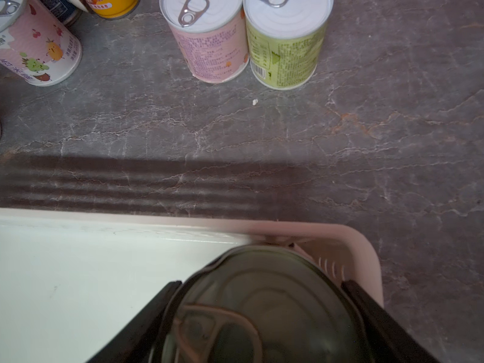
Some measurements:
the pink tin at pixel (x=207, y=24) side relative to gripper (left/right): left
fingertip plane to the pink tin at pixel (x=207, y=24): 0.146 meters
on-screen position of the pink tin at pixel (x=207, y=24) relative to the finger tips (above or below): above
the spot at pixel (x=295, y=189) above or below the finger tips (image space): above
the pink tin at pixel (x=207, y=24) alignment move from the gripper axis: left 0.046 meters; up 0.119 meters
